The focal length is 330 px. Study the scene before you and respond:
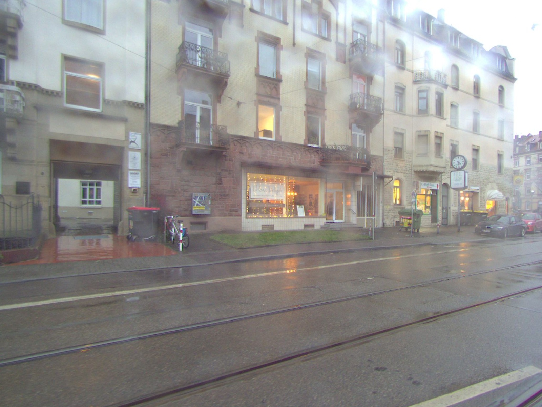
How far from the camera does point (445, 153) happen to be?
28.8 meters

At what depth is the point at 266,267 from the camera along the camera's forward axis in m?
19.1

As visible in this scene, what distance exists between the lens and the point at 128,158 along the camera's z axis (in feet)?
50.8

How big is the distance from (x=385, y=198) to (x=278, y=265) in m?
10.3

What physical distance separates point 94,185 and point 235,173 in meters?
23.8

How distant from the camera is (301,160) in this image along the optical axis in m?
20.6

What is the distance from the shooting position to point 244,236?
44.0 ft

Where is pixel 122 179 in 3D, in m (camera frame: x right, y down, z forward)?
(-6.57, -1.00, 15.33)

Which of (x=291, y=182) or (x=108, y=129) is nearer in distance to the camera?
(x=108, y=129)

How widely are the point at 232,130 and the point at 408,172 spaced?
49.8 ft

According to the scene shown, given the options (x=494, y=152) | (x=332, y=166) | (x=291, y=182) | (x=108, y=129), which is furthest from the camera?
(x=494, y=152)

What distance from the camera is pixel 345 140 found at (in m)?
22.4

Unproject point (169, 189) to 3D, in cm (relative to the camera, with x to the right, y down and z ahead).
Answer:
(-489, -64, 1652)

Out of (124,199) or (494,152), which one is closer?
(124,199)

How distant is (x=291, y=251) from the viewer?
1141cm

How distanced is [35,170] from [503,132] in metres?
40.7

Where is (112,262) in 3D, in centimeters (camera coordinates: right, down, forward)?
(-415, 148, 908)

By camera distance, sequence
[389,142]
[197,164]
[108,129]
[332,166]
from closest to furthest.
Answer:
[108,129]
[197,164]
[332,166]
[389,142]

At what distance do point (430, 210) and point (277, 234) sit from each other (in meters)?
19.3

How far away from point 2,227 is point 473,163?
35.6 meters

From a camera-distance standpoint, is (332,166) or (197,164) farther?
(332,166)

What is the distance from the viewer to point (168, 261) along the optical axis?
37.6 feet

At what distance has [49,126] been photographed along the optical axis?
14000mm
